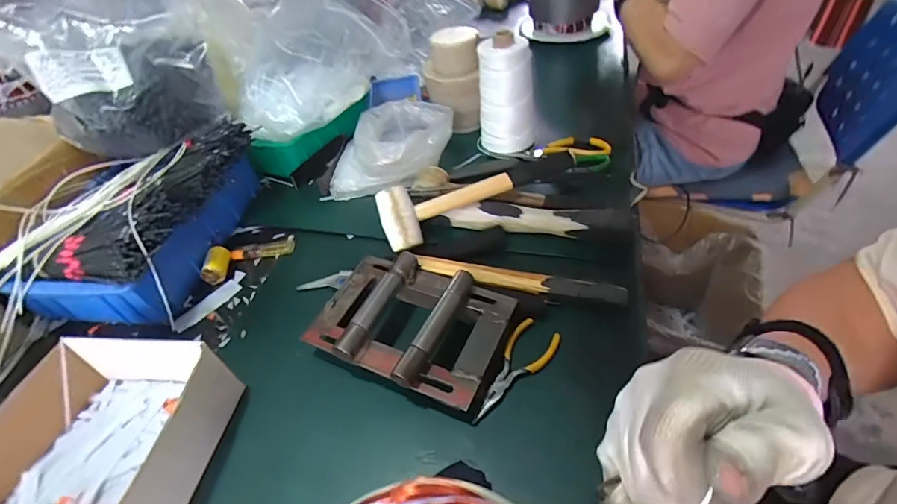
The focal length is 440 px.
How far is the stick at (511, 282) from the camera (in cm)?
49.3
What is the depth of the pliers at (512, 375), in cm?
42.8
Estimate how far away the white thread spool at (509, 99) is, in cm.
66.1
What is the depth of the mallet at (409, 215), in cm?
57.0
